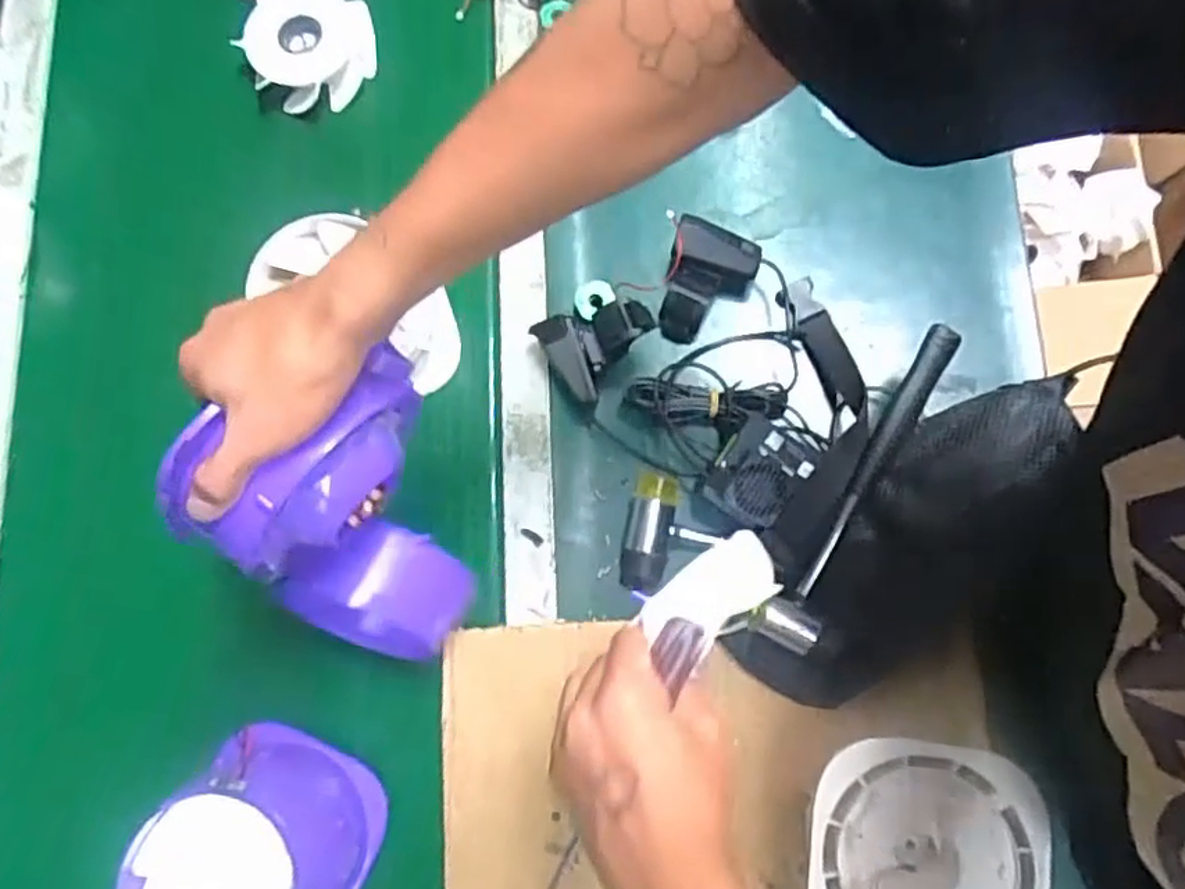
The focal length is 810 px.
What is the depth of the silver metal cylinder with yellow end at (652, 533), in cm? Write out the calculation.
Edges: (659, 473), (636, 595)
Actual size ≈ 9.4 cm
Size in the image = √((659 − 636)² + (595 − 473)²) = 124 px
Depth = focal length × actual size ÷ size in the image = 810 × 9.4 ÷ 124 = 61.4 cm
